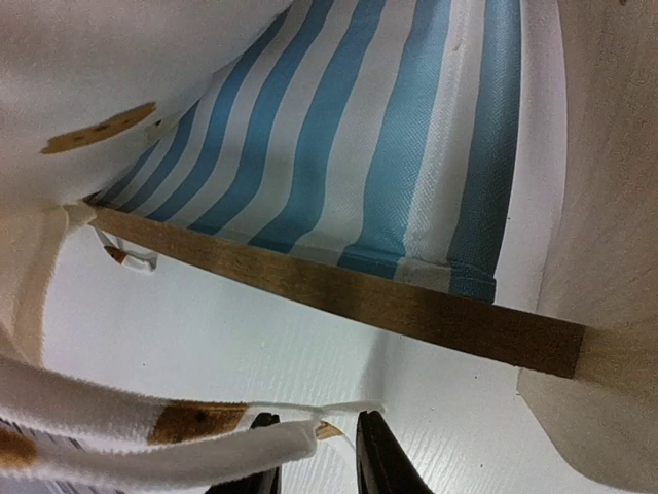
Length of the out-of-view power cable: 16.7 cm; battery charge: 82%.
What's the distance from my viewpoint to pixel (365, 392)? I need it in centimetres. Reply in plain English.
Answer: It's about 19.2 cm away.
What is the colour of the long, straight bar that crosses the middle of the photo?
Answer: The bar is brown.
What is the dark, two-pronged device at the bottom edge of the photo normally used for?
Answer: It is a gripper, which is normally used for grasping and holding objects.
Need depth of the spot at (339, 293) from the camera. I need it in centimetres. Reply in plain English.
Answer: About 9.0 cm.
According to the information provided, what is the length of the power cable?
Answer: The length of the power cable is 16.7 cm.
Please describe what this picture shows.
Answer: The picture shows a close view of a blue and white striped fabric above a brown bar, with pale cloth bearing brown patches around it, a white surface behind, and dark gripper fingers at the bottom edge.
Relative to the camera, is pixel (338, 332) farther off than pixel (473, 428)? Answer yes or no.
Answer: yes
